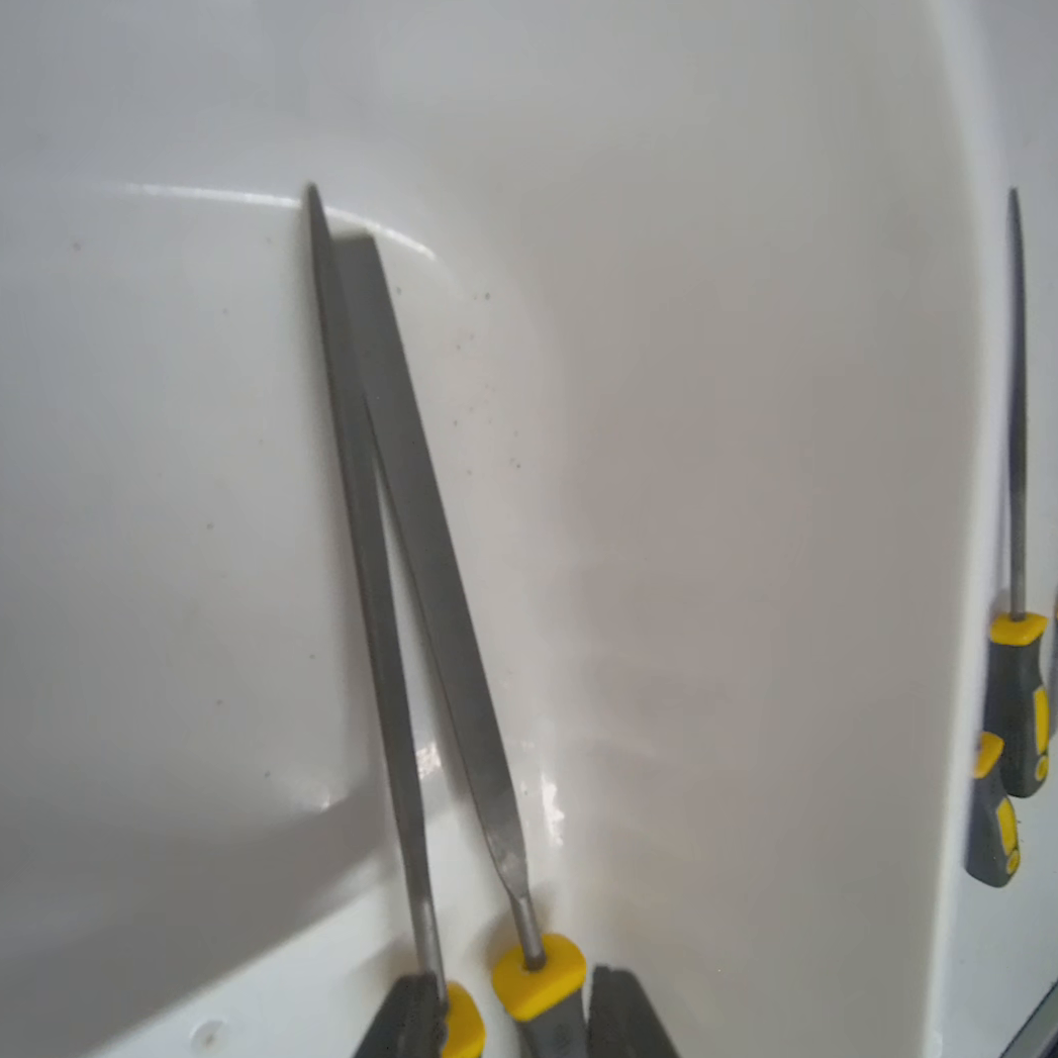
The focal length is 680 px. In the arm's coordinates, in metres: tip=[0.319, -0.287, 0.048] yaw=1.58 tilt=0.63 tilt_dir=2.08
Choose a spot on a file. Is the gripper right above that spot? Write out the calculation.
File: pixel (377, 606)
Where the gripper would land: (372, 865)
Error right in the image ≈ -0.002 m
Error up in the image ≈ 0.045 m
Image right, in the arm's axes = (cos(yaw), sin(yaw)) = (cos(1.58), sin(1.58)) = (-0.009, 1.000)
Image up, in the arm's axes = (-sin(yaw), cos(yaw)) = (-1.000, -0.009)
Move = error right × image right + error up × image up = -0.002 × (-0.009, 1.000) + 0.045 × (-1.000, -0.009) = (-0.045, -0.002) m
Goal = tip + move = (0.319, -0.287) + (-0.045, -0.002) = (0.274, -0.289) m
Length of the move = √((-0.045)² + (-0.002)²) = 0.045 m
Lined up (within 0.02 m)? 0.045 ≥ 0.02, so no
